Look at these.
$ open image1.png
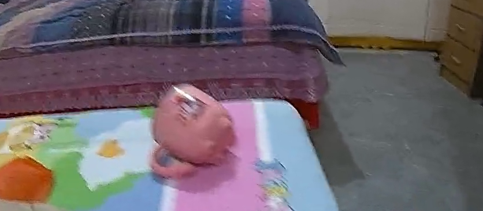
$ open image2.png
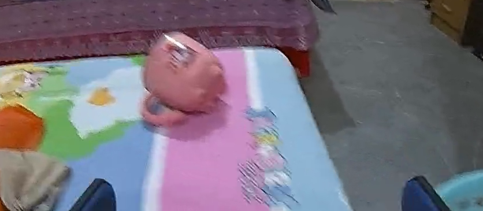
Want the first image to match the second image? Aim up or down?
down
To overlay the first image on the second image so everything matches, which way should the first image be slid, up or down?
up
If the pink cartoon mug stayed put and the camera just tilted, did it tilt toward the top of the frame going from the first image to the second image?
no
